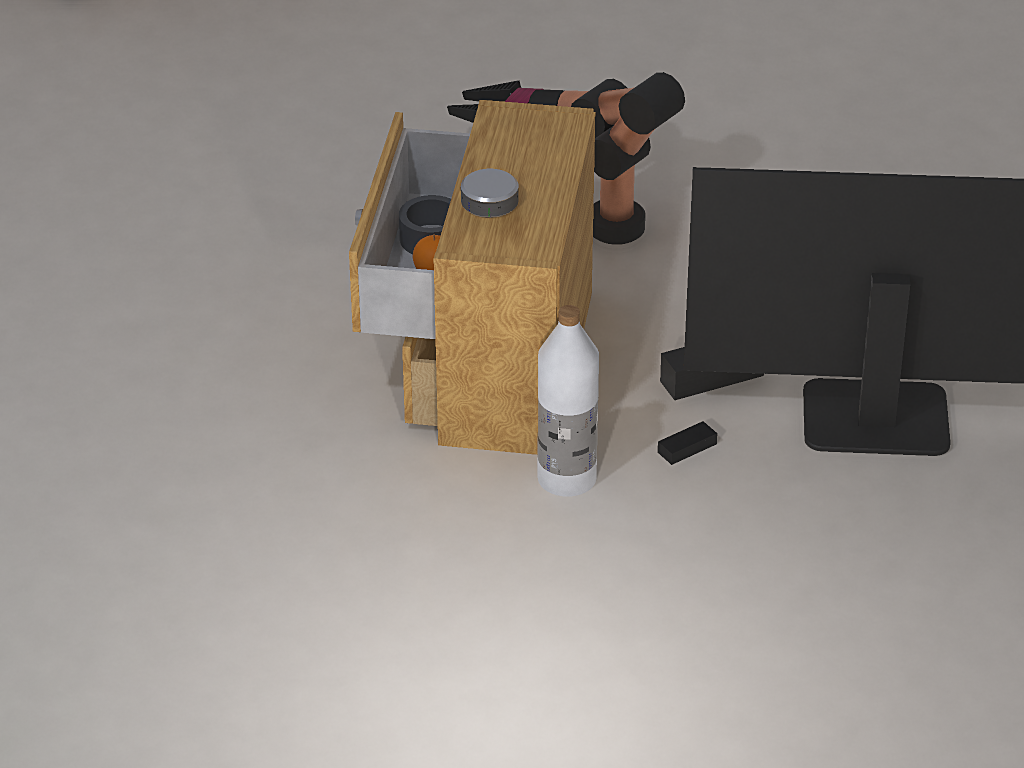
How far is the block at (687, 442) to the bottle at (568, 408)? Report lengths in meters. Use a full sentence.
Answer: Between the block at (687, 442) and the bottle at (568, 408), the distance is 0.25 m.
What's the range from the camera to the can at (489, 193)? Report lengths in meters. Use a full sentence.
Answer: The can at (489, 193) has a depth from the camera of 4.10 m.
Please tell me the depth of the block at (687, 442) as seen from the camera. Report lengths in meters. Use a full sentence.
Answer: The distance from the camera to the block at (687, 442) is 4.22 m.
What's the distance from my viewpoint to the surface at (777, 171)? Report lengths in meters. Use a full sentence.
Answer: In this image, the depth of the surface at (777, 171) is roughly 4.02 m.
For this image, determine the depth of the surface at (505, 406). Report lengths in meters. Use a full sentence.
Answer: The range from the camera to the surface at (505, 406) is 4.18 m.
